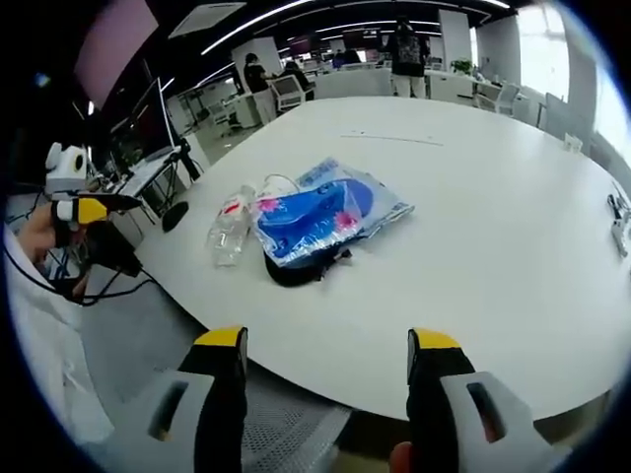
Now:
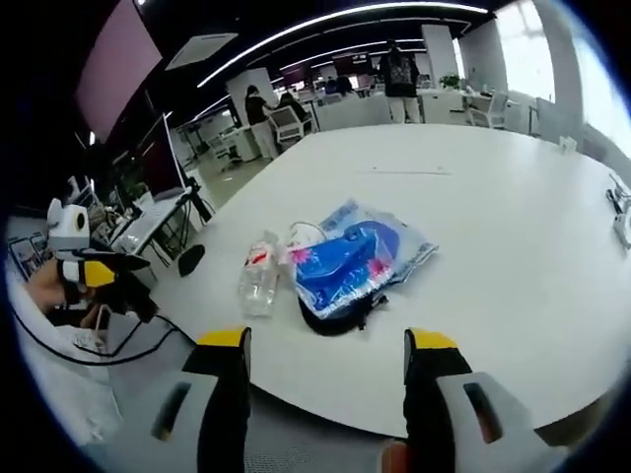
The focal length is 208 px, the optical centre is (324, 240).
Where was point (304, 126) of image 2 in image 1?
[306, 95]
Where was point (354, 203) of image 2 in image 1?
[333, 161]
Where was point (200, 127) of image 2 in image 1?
[202, 94]
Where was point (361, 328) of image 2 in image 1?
[318, 279]
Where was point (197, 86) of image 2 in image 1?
[201, 53]
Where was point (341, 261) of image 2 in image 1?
[306, 210]
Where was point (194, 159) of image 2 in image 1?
[194, 125]
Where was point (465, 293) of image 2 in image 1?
[439, 258]
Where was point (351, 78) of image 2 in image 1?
[359, 52]
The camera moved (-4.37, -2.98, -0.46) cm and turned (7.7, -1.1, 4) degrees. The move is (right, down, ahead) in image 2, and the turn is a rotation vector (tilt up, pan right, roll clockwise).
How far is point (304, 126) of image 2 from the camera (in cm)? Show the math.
Same point in image 1: (306, 95)
Lens distortion: too large to triangulate
Depth ≈ 274.2 cm
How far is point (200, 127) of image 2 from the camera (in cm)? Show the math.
Same point in image 1: (202, 94)
Lens distortion: too large to triangulate
Depth ≈ 433.6 cm
